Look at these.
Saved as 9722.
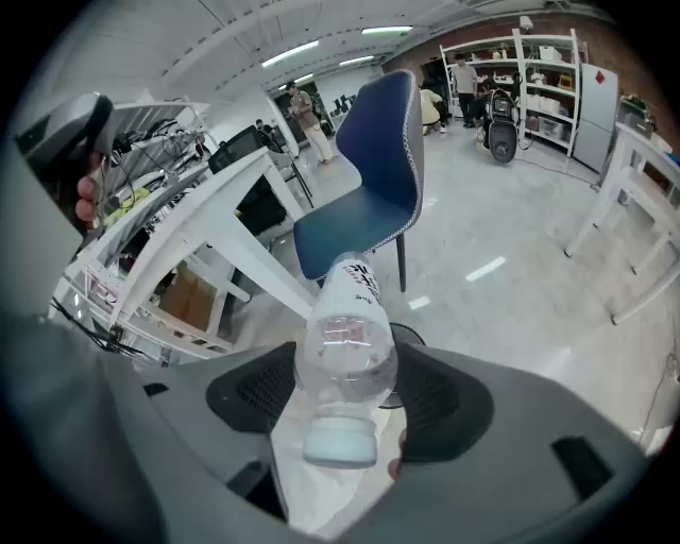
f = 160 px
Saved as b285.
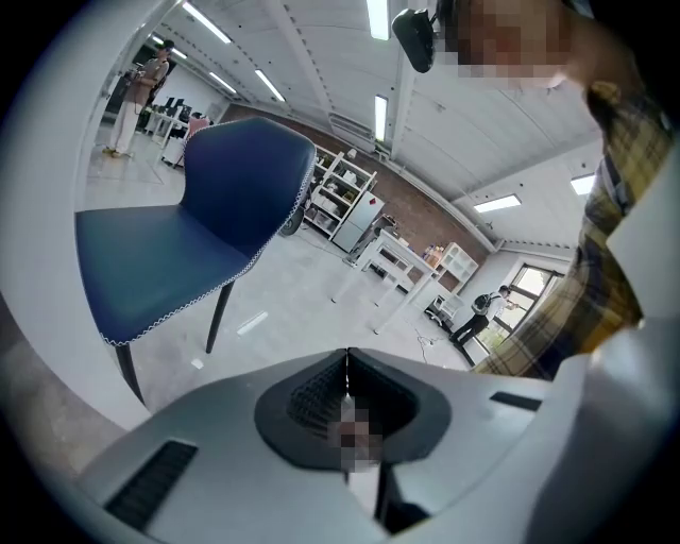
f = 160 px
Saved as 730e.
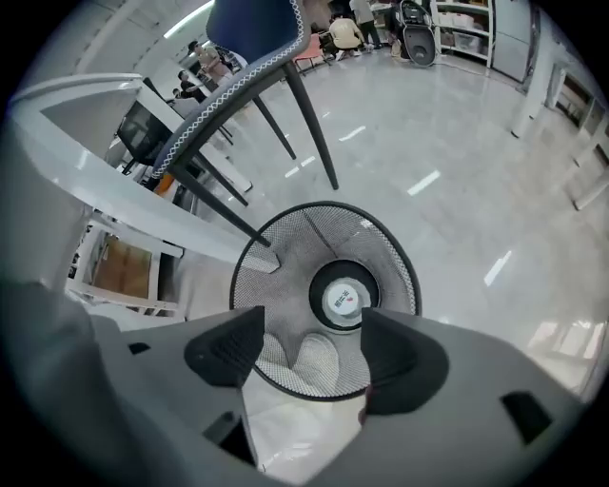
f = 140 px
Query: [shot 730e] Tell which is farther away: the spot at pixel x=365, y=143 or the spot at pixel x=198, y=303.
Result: the spot at pixel x=198, y=303
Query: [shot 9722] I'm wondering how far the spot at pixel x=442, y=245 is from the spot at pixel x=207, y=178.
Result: approx. 284.0 cm
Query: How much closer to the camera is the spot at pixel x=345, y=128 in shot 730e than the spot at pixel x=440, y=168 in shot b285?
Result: 227.8 cm
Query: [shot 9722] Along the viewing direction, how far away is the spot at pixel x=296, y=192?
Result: approx. 221.2 cm
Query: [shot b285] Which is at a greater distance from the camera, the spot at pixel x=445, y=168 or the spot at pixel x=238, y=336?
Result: the spot at pixel x=445, y=168
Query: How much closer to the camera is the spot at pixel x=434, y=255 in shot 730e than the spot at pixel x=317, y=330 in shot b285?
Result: 69.9 cm
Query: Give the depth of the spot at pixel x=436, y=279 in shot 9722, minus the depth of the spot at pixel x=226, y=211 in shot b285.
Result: 36.4 cm
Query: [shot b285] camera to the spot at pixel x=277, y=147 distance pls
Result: approx. 37.8 cm
